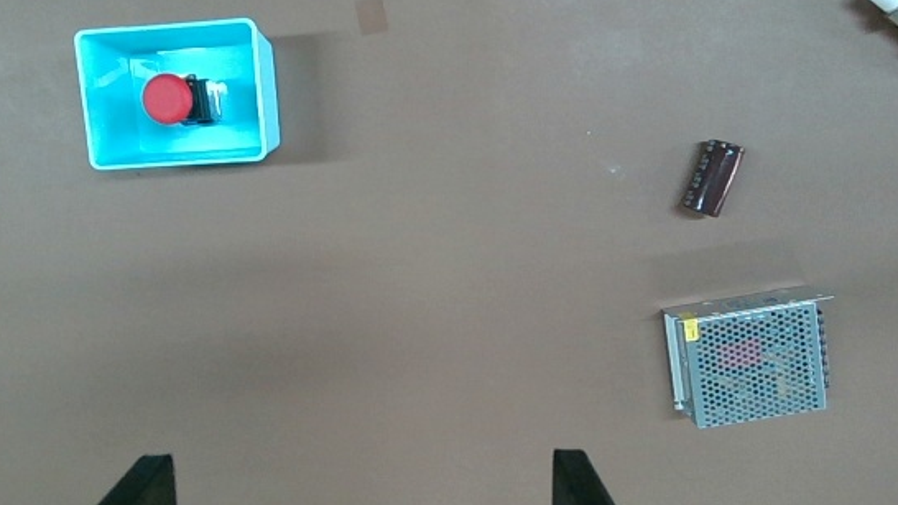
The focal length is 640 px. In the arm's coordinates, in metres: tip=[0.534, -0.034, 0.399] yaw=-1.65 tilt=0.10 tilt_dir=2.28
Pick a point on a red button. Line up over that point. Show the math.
Red button: at (166, 94)
Going straight down, the gripper lands at: (429, 222)
Error right in the image ≈ -0.196 m
Error up in the image ≈ 0.113 m
Image right, in the arm's axes = (cos(yaw), sin(yaw)) = (cos(-1.65), sin(-1.65)) = (-0.079, -0.997)
Image up, in the arm's axes = (-sin(yaw), cos(yaw)) = (0.997, -0.079)
Move = error right × image right + error up × image up = -0.196 × (-0.079, -0.997) + 0.113 × (0.997, -0.079) = (0.128, 0.186) m
Target = tip + move = (0.534, -0.034) + (0.128, 0.186) = (0.662, 0.152) m
Length of the move = √(0.128² + 0.186²) = 0.226 m
Lined up already (within 0.02 m)? 0.226 ≥ 0.02, so no
